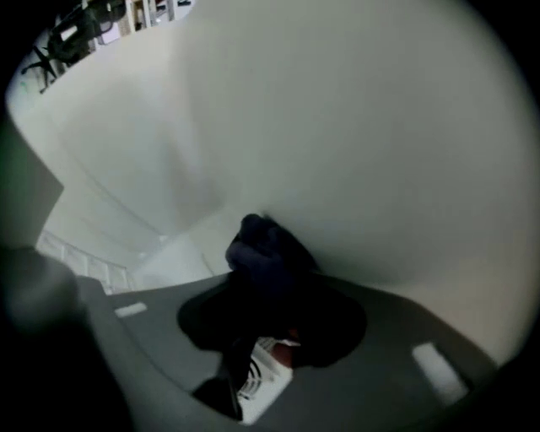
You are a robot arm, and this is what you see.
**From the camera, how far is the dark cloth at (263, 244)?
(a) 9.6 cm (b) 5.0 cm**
a

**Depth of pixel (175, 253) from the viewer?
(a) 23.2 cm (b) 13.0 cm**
b

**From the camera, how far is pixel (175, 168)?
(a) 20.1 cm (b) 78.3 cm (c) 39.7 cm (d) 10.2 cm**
d

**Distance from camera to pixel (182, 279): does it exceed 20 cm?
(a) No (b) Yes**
a

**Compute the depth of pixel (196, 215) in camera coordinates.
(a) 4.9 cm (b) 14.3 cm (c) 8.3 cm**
b

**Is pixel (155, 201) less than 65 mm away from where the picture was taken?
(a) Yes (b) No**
b

